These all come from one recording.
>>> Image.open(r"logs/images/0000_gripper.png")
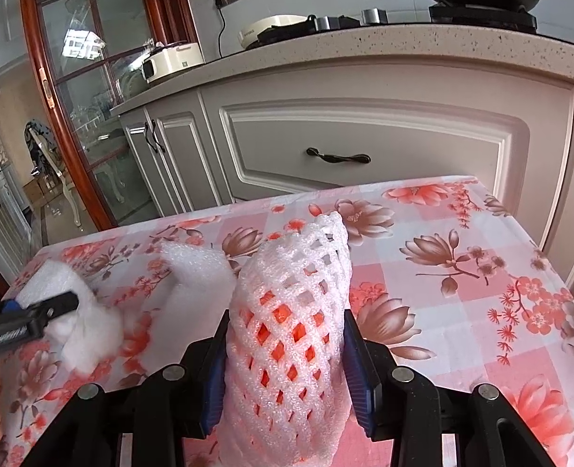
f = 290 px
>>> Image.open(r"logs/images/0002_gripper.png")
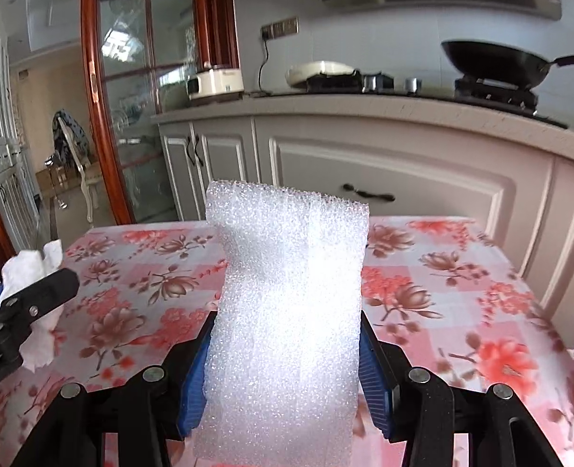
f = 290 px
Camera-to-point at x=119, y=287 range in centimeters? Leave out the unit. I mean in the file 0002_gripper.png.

36.4

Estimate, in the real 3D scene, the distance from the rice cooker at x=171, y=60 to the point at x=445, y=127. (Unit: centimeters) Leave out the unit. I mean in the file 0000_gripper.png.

118.5

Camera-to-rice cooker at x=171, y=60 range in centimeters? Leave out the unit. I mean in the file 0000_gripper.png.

104.9

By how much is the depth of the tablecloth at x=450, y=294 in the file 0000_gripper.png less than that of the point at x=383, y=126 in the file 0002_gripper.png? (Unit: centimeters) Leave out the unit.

32.3

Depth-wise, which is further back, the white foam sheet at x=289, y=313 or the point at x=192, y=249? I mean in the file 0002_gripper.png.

point at x=192, y=249

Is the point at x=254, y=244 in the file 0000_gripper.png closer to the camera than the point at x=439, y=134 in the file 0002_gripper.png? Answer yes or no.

yes

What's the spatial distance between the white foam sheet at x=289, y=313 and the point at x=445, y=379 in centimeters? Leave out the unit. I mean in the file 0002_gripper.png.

20.1

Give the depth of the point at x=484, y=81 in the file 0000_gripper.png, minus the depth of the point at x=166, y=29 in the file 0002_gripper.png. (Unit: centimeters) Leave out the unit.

-102.0

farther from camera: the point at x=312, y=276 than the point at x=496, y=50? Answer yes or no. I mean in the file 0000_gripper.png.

no

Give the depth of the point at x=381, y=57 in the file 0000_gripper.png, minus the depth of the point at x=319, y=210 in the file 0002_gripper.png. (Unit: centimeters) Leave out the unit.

23.0

